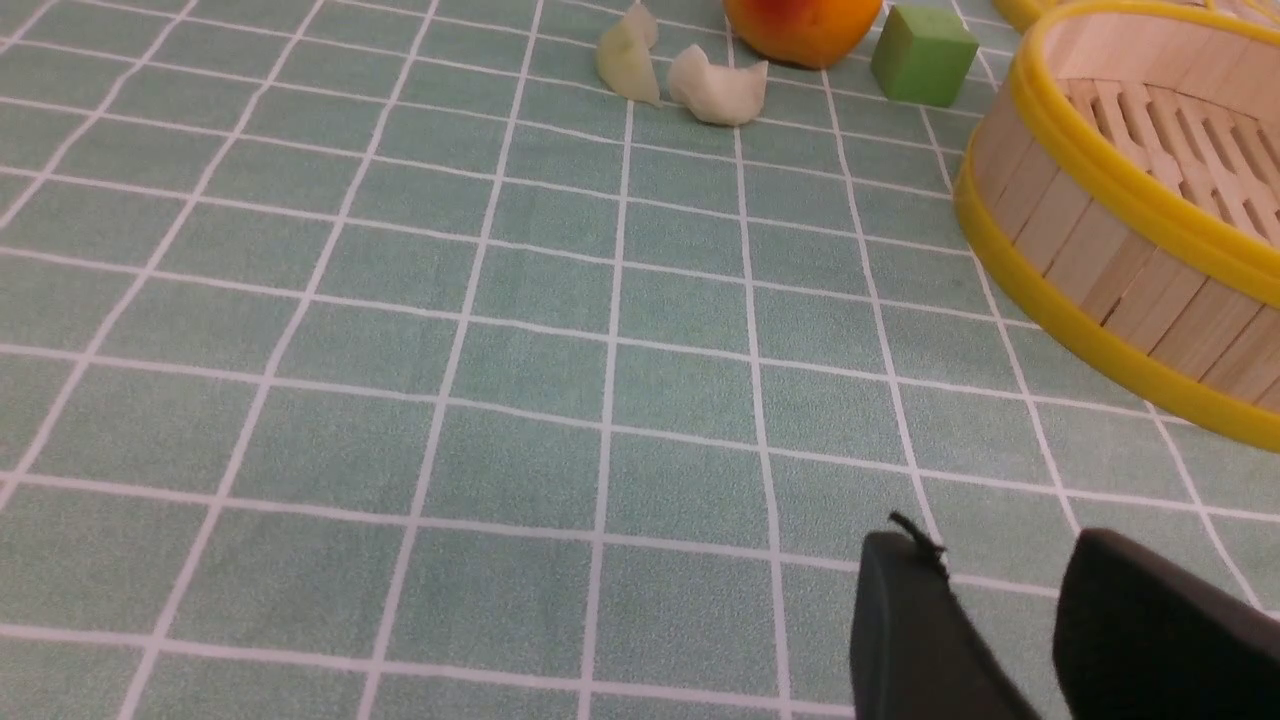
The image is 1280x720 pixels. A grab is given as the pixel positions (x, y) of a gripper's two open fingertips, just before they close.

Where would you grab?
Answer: [[665, 110], [784, 90]]

